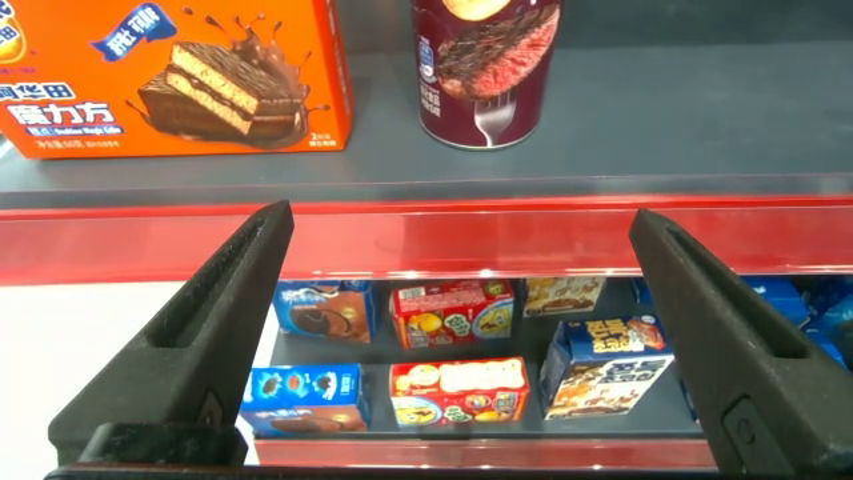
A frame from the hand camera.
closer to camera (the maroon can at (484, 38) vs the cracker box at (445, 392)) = maroon can
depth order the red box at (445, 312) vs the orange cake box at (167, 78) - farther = red box
